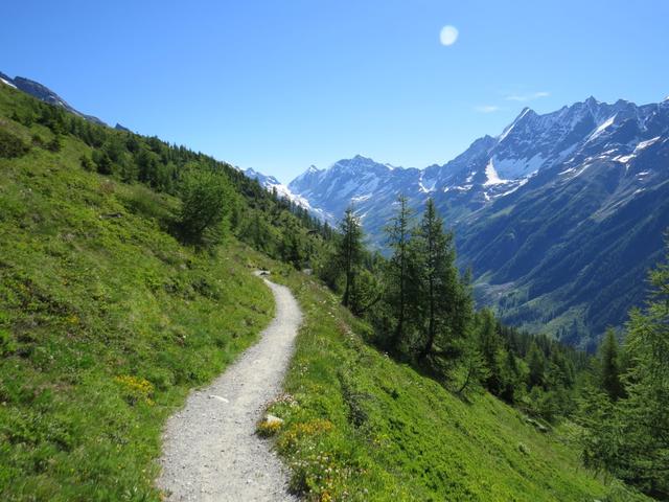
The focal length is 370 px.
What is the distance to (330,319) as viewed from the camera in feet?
111

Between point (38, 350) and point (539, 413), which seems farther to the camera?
point (539, 413)

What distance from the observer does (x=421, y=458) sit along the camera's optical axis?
1728 cm

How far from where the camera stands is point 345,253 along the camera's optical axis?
50.3 meters

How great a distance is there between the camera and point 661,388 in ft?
62.6

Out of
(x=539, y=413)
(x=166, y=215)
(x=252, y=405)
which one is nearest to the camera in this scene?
(x=252, y=405)

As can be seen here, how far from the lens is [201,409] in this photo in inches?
586

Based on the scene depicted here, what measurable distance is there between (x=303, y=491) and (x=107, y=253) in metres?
18.6

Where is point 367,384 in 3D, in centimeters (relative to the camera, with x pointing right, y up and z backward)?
(192, -778, -2178)

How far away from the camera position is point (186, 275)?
2625 centimetres

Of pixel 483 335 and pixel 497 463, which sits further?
pixel 483 335

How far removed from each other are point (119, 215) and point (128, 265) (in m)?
8.70

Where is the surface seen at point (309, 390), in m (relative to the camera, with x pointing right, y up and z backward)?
(-1.12, -6.37, -17.03)

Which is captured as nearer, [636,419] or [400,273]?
[636,419]

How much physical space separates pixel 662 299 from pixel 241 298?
29.0 meters

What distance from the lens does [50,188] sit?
25.6 metres

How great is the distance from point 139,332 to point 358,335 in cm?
2171

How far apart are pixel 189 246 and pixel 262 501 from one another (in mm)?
26392

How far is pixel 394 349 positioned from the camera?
38.6 metres

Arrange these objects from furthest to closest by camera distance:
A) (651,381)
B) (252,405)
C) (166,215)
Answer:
(166,215), (651,381), (252,405)

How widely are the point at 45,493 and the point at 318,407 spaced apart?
972 centimetres

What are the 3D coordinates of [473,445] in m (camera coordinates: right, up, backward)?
(9.58, -13.41, -25.80)

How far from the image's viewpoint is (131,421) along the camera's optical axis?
1166 cm
